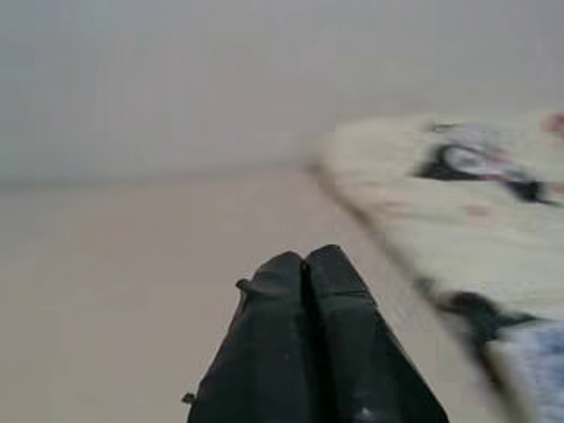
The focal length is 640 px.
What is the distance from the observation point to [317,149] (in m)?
1.098

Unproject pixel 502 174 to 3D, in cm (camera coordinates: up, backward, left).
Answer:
(5.7, -98.7, -33.2)

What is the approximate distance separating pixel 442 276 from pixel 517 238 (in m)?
0.130

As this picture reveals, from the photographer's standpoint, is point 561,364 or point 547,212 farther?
point 547,212

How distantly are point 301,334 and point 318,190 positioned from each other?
93.9 centimetres

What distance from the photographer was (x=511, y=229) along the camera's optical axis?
85.8 centimetres

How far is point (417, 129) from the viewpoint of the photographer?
3.477ft

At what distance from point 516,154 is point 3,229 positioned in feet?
2.626

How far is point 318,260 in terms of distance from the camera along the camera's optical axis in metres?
0.100

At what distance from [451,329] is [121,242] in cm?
44.5

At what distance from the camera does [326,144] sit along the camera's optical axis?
1.047 metres

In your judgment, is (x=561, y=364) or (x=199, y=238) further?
(x=199, y=238)

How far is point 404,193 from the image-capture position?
3.044 feet

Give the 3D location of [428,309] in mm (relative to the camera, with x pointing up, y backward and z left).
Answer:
(-117, -780, -175)

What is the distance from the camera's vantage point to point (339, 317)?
0.271ft

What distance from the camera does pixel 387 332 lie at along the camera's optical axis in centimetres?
8.3

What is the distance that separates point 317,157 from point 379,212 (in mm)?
210

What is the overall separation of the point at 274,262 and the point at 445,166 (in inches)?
36.81

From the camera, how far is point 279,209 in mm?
964

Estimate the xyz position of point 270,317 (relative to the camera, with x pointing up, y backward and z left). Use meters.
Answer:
(-0.014, -0.084, 0.002)
